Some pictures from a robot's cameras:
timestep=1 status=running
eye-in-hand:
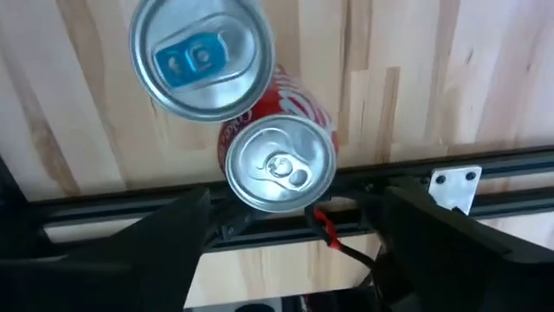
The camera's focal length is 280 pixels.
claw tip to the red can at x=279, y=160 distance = 1.3 inches.
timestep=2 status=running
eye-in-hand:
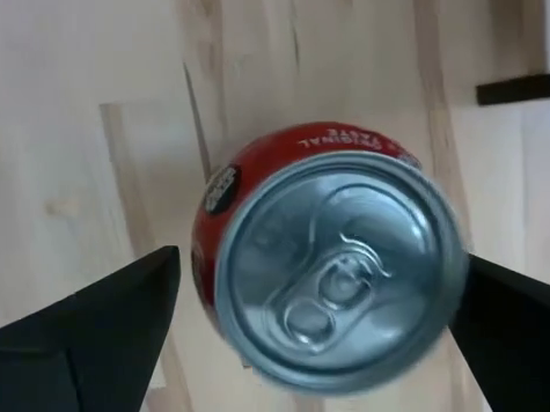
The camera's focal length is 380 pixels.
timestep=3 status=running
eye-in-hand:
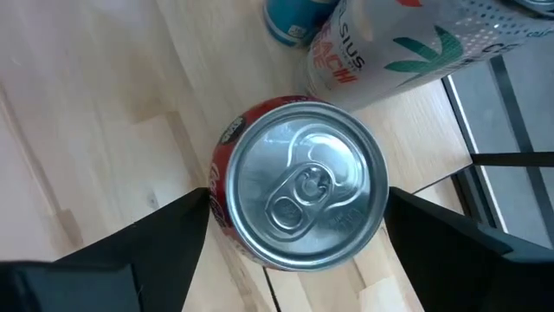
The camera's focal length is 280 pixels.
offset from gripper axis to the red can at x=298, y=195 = 0.1 inches left / 0.4 inches up.
